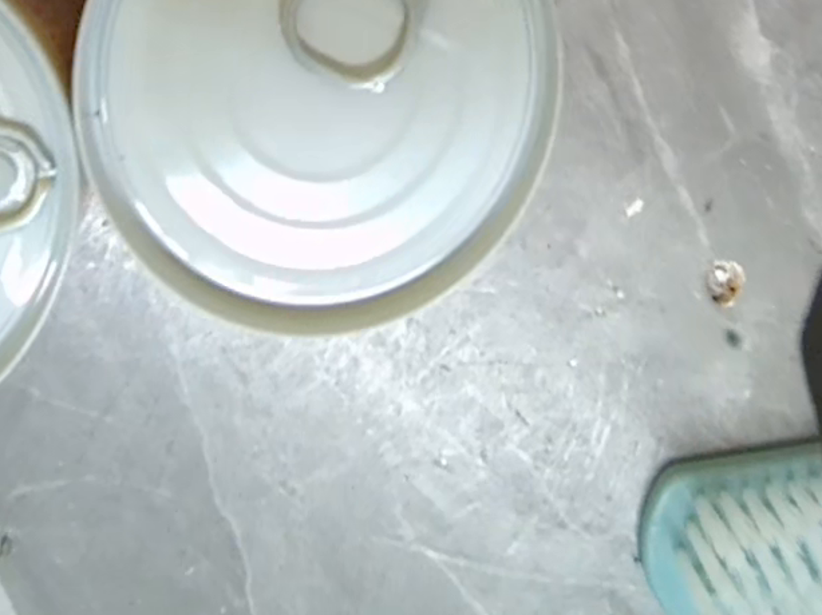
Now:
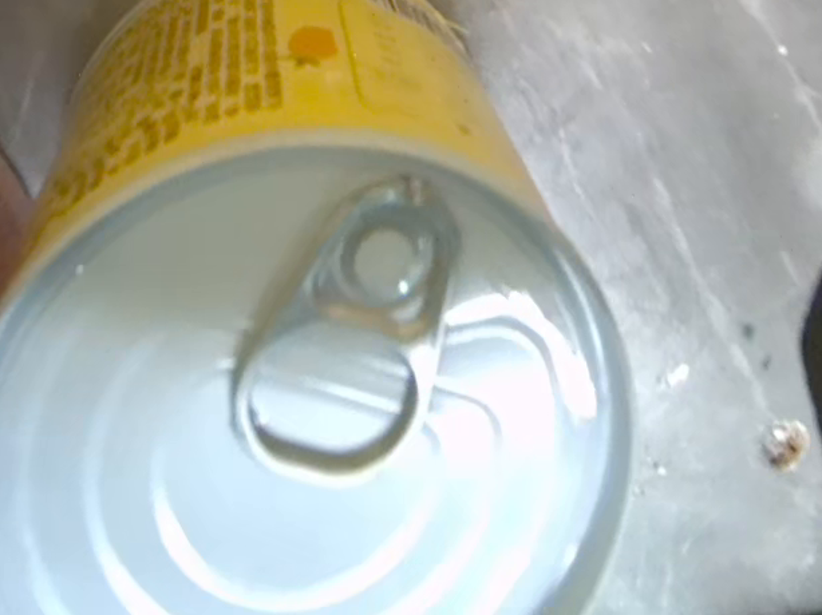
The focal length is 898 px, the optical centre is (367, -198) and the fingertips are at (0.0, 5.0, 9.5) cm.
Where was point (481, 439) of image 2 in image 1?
[449, 78]
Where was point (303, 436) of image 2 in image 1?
[329, 52]
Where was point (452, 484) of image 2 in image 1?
[426, 109]
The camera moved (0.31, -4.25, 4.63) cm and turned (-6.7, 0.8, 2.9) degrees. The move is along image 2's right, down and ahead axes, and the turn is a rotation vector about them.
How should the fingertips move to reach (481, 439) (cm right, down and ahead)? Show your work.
In image 1: (449, 78)
Lens distortion: small
With the camera's turn undone = (449, 78) rotated by (6.7, -0.8, -2.9) degrees = (445, -38)
Parallax in y = -38 − 439 = -477 px
Pixels from centre = -38 − (-198) = 160 px
Depth = (focal length × move down − pixels from centre × move ahead) / parallax = (898 × (-4.25) − 160 × 4.63) / (-477) = (-3816.5 − 740.8) / (-477) = -4557.3 / (-477) = 9.6 cm
Right of the camera ≈ 1.2 cm
Down from the camera ≈ 6.4 cm
Offset = (right, down, depth) − fingertips = (1.2, 6.4, 9.6) − (0.0, 5.0, 9.5) = (1.2, 1.4, 0.1) cm
Between the fingers? maybe
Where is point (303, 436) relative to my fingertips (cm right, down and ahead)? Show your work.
In image 1: (329, 52)
Lens distortion: small
With the camera's turn undone = (329, 52) rotated by (6.7, -0.8, -2.9) degrees = (327, -56)
Parallax in y = -56 − 436 = -492 px
Pixels from centre = -56 − (-198) = 142 px
Depth = (focal length × move down − pixels from centre × move ahead) / parallax = (898 × (-4.25) − 142 × 4.63) / (-492) = (-3816.5 − 657.46) / (-492) = -4473.96 / (-492) = 9.1 cm
Right of the camera ≈ -0.7 cm
Down from the camera ≈ 6.0 cm
Offset = (right, down, depth) − fingertips = (-0.7, 6.0, 9.1) − (0.0, 5.0, 9.5) = (-0.7, 1.0, -0.4) cm
Between the fingers? yes
